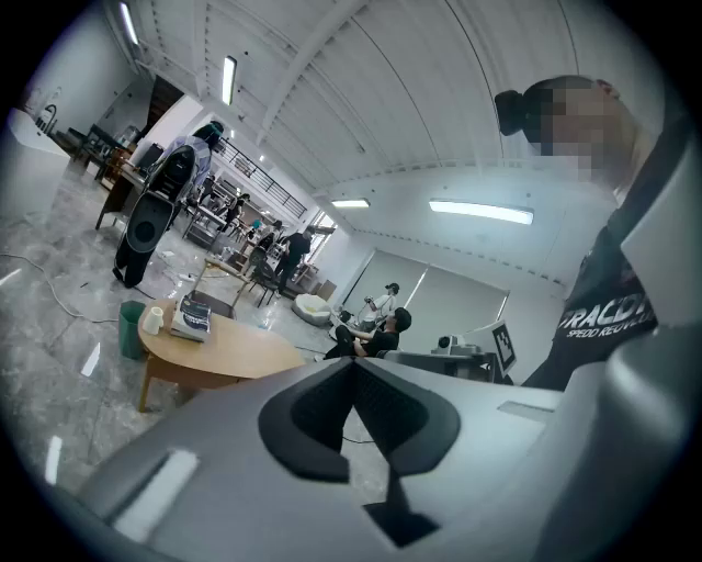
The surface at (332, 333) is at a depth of 362 cm.
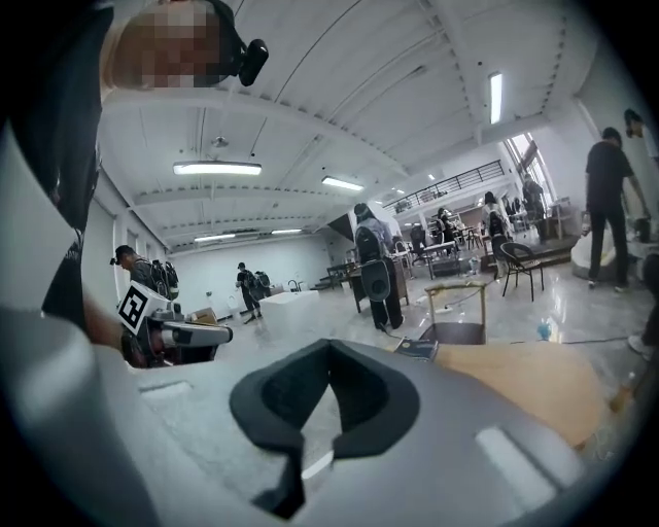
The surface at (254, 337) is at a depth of 266 cm.
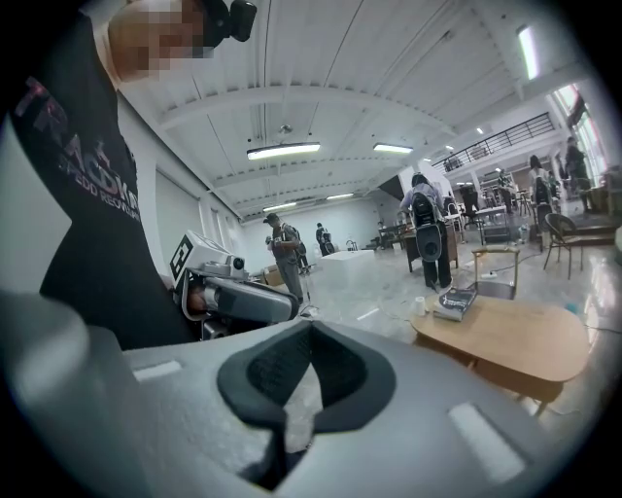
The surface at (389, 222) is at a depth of 476 cm.
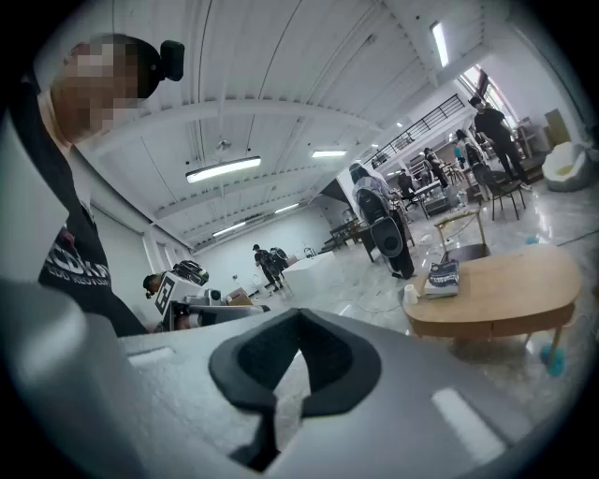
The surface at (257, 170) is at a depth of 294 cm.
